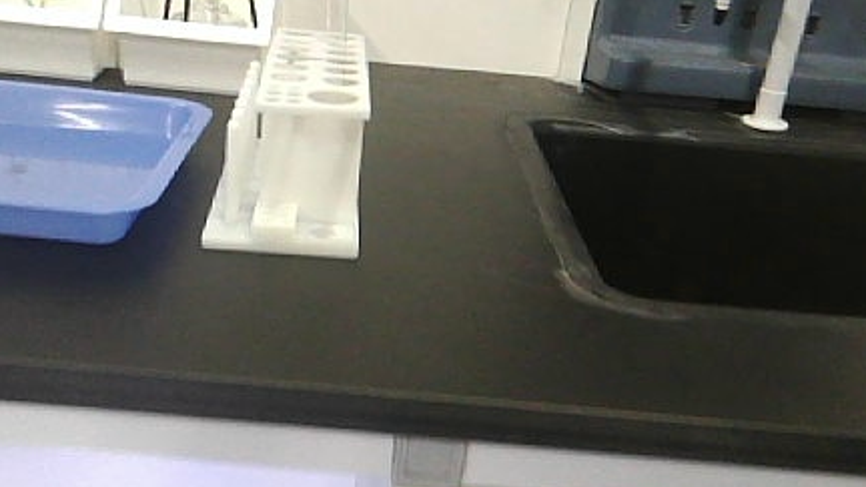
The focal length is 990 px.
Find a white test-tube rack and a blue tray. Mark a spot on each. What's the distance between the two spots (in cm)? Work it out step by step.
White test-tube rack: pixel (301, 111), depth ≈ 58.8 cm
Blue tray: pixel (39, 161), depth ≈ 73.3 cm
Difference across the image ≈ 20.0 cm
Depth difference = 73.3 − 58.8 = 14.5 cm
Distance = √(difference across the image² + depth difference²) = √(20.0² + 14.5²) = 24.7 cm
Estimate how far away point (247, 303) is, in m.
0.564
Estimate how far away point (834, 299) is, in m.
1.024
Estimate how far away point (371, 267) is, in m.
0.622
